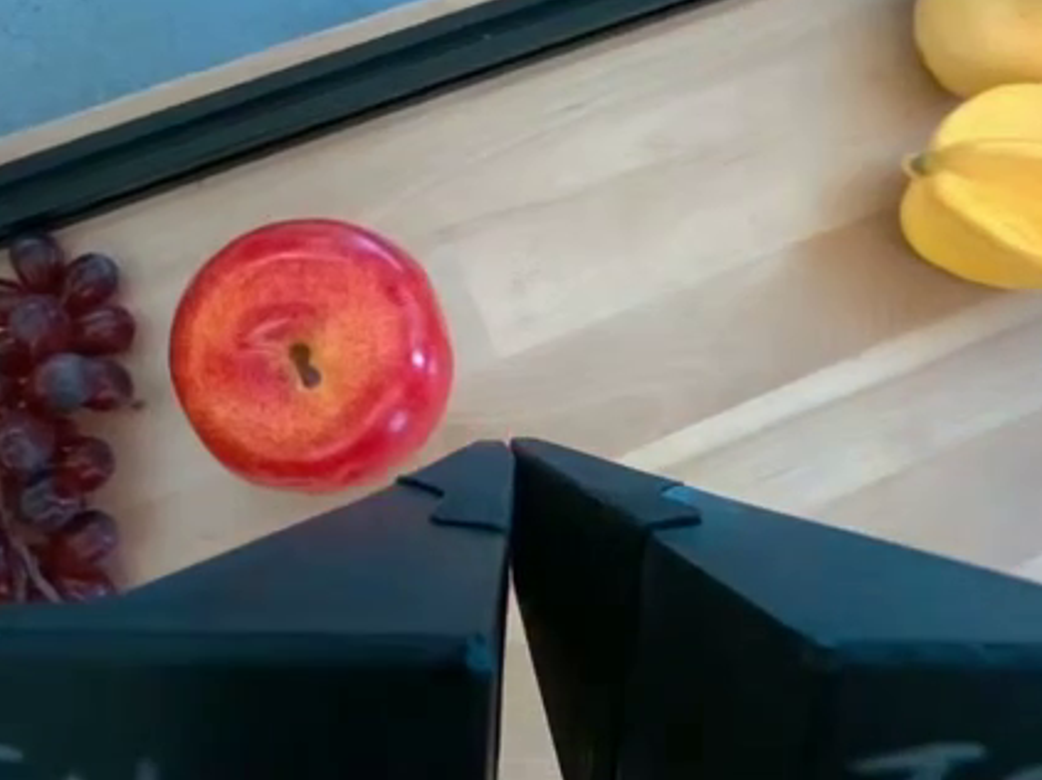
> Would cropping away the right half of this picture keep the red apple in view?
yes
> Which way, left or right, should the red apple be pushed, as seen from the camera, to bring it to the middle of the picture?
right
